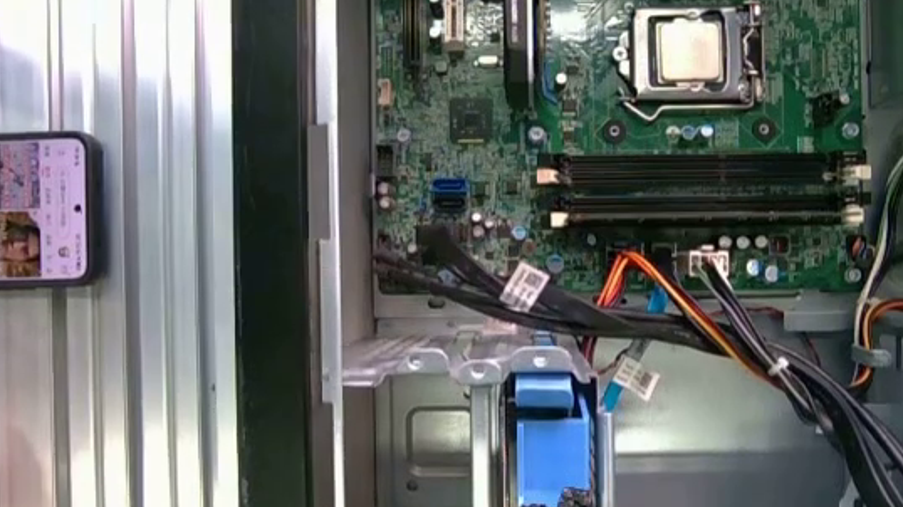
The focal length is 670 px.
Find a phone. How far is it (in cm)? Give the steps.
Pixel: (37, 182)
Edge pixels: (37, 133), (37, 286)
Apparent span = 286 - 133 = 153 px
True span ~ 7.9 cm
Distance = focal length * true span / apparent span = 670 * 7.9 / 153 = 34.6 cm
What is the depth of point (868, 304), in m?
0.317
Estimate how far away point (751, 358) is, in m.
0.278
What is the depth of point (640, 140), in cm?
33.2
